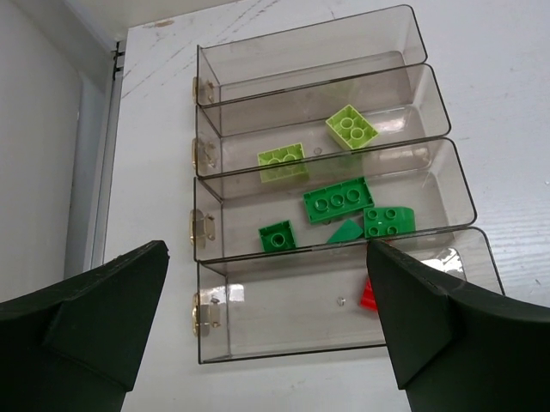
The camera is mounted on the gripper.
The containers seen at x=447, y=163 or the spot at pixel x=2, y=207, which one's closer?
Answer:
containers seen at x=447, y=163
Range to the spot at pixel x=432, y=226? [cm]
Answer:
31.4
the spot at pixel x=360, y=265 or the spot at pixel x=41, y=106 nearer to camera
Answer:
spot at pixel x=360, y=265
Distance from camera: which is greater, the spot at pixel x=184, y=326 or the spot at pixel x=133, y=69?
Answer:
spot at pixel x=133, y=69
